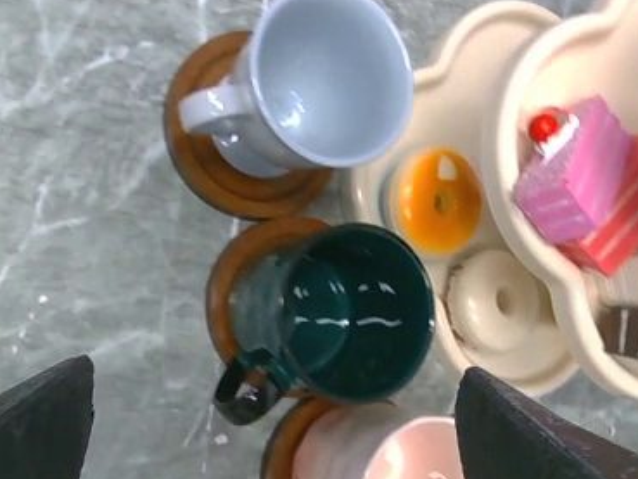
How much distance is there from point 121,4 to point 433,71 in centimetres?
20.1

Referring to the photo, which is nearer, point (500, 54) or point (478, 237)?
point (478, 237)

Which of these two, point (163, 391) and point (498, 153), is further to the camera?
point (163, 391)

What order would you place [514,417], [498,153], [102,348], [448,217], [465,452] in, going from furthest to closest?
1. [448,217]
2. [102,348]
3. [498,153]
4. [465,452]
5. [514,417]

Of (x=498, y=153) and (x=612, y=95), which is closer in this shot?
(x=498, y=153)

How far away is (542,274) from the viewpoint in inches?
13.36

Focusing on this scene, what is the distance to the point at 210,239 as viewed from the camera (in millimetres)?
395

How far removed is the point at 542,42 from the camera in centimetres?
33.6

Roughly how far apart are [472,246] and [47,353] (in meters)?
0.279

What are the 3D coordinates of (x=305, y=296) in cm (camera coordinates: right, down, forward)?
(-0.8, 3.4, 40.2)

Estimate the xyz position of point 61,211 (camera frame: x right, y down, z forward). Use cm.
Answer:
(-13.7, -1.4, 35.8)

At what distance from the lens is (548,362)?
49.6 cm

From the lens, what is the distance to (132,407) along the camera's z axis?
36.5cm

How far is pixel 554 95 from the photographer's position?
13.76 inches

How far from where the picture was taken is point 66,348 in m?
0.352

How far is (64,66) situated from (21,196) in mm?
74

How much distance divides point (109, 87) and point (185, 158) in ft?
0.184

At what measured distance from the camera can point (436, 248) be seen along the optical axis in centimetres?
43.3

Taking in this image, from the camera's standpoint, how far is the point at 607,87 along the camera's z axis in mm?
369

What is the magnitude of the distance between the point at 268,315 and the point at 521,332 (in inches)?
8.33

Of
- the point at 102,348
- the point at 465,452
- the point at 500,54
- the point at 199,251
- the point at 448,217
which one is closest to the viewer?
the point at 465,452

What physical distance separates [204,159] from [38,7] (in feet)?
0.383

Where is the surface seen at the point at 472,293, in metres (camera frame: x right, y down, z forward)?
(0.099, 0.035, 0.439)
